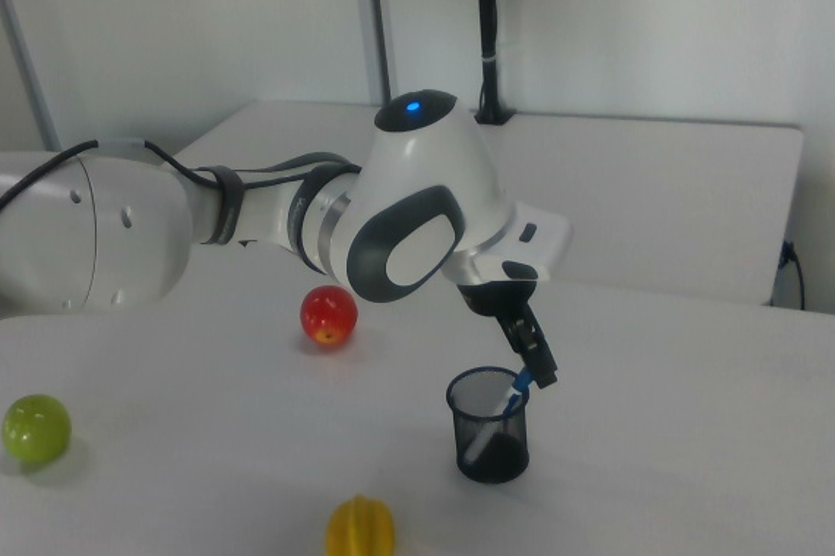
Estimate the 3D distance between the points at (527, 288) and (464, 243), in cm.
10.2
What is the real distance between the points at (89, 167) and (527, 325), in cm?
45.5
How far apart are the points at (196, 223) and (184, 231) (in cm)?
11.2
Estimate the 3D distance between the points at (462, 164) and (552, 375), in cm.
28.7
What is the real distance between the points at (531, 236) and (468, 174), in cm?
9.2
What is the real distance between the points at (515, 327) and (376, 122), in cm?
25.6
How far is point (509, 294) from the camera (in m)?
0.84
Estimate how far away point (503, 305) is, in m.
0.84
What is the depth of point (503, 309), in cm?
84.8
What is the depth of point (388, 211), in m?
0.71
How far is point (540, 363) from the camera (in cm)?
86.6
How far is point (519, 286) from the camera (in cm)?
83.8
